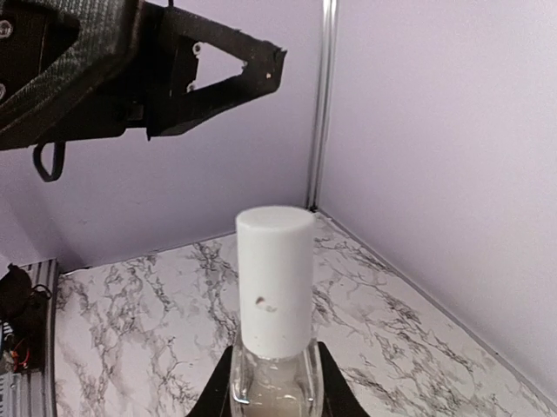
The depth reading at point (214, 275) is 0.61 m.
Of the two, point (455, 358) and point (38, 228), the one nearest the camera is point (455, 358).
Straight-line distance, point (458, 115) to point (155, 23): 0.52 m.
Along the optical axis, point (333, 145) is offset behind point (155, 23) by 0.66 m.
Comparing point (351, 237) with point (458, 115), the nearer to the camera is point (458, 115).
